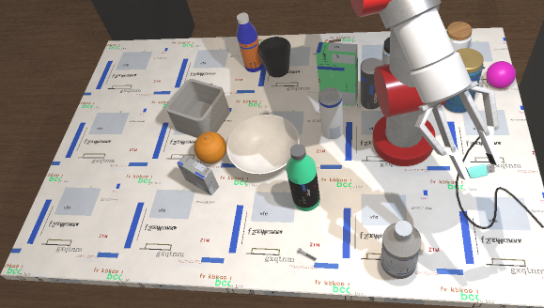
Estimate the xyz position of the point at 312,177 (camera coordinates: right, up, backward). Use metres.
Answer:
(0.082, -0.048, -0.976)

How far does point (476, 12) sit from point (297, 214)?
2.049 metres

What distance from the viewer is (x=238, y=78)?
4.400 ft

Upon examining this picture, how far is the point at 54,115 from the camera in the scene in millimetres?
2592

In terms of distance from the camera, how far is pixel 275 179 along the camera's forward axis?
1.130m

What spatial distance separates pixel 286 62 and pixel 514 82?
577 mm

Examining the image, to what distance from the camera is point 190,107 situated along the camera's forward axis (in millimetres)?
1293

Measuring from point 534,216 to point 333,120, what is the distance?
0.460 m

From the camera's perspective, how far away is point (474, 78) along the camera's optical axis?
1062mm

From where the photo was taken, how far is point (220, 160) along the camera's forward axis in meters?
1.164

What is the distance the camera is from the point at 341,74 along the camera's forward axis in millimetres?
1144

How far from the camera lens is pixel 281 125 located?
1.179 meters

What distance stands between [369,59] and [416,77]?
18.05 inches

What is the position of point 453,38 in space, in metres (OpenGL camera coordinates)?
(0.450, 0.285, -1.183)

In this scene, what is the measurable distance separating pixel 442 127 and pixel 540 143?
790 millimetres

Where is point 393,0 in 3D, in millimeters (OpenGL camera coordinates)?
(164, 208, -646)

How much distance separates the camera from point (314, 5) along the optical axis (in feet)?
9.233
